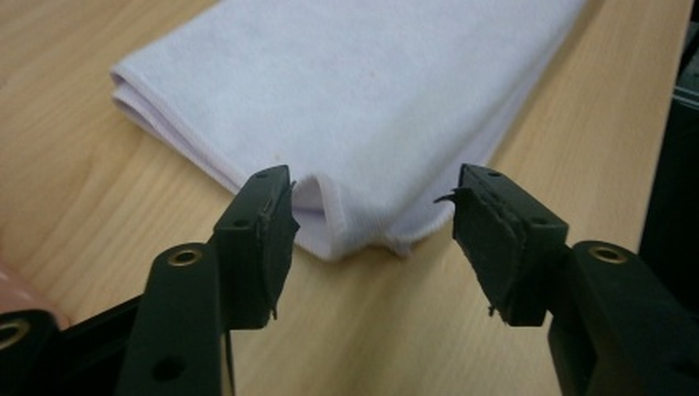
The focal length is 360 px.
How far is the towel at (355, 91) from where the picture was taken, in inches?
Around 7.7in.
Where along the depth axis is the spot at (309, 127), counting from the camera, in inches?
Around 7.2in.
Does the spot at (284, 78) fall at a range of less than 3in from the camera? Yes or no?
No.
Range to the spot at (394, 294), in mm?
Around 149mm.
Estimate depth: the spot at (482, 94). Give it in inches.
Around 7.5in.
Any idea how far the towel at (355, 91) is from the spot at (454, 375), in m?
Around 0.144m.
